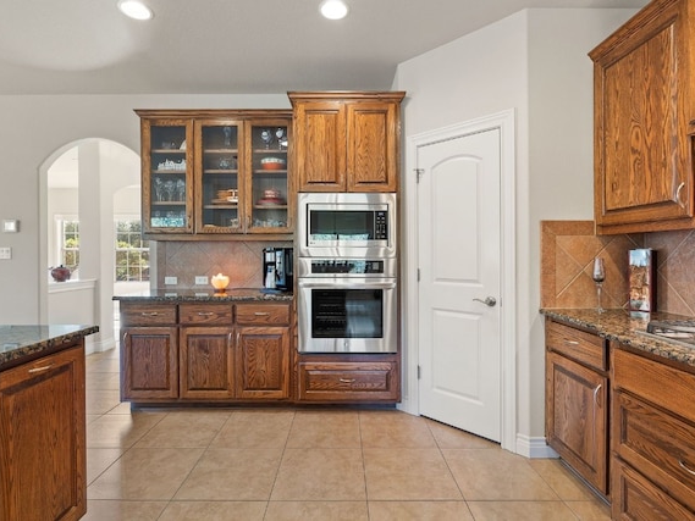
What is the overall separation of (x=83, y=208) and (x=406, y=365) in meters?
4.23

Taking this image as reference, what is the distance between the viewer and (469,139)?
272cm

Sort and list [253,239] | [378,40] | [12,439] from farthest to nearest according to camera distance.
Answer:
1. [253,239]
2. [378,40]
3. [12,439]

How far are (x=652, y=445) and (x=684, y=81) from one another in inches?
59.6

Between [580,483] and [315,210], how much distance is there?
235cm

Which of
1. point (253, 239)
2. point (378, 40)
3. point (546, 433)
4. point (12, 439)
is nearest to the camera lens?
point (12, 439)

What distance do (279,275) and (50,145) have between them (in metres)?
2.51

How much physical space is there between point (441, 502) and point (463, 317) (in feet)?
3.78

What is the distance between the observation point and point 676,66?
1.81 m

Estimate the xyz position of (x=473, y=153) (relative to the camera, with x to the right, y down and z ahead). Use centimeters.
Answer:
(83, -71, 271)

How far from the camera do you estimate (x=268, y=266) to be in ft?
11.6

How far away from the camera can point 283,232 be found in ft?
11.4

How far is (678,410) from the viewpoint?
55.6 inches

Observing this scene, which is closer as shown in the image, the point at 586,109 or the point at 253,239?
the point at 586,109

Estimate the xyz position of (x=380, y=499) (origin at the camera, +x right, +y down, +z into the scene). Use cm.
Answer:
(16, 119, 204)

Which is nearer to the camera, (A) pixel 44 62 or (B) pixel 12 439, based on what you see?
(B) pixel 12 439

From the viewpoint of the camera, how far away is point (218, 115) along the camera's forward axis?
136 inches

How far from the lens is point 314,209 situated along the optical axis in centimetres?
311

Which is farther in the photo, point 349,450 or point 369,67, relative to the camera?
point 369,67

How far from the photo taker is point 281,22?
2.63 metres

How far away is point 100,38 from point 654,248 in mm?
3802

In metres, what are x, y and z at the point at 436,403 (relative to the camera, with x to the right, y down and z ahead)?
(0.64, 1.03, 2.94)

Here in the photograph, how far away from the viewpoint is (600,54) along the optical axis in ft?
7.53
